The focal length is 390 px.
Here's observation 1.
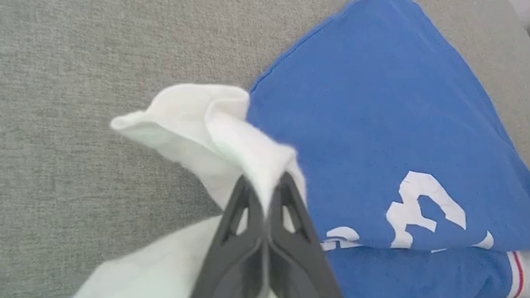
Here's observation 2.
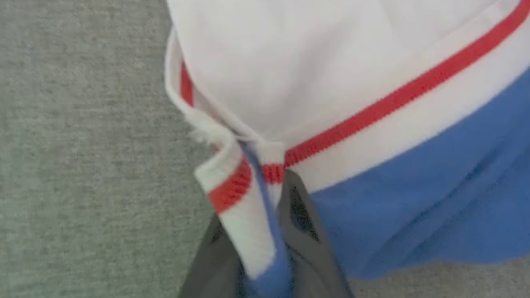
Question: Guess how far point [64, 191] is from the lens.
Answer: 96mm.

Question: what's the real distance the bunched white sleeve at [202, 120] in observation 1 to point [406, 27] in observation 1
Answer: 294mm.

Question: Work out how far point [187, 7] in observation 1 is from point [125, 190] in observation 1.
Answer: 115mm.

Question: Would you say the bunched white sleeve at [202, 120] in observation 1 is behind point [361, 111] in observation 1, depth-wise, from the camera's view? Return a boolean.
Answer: False

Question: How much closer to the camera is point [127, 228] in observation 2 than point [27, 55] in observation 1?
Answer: 78mm.

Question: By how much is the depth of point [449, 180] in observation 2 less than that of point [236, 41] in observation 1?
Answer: 136mm.

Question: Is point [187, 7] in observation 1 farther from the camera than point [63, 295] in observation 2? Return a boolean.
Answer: True

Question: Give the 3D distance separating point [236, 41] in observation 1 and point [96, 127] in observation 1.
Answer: 102mm.

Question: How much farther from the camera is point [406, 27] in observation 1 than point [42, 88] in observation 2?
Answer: 250mm.

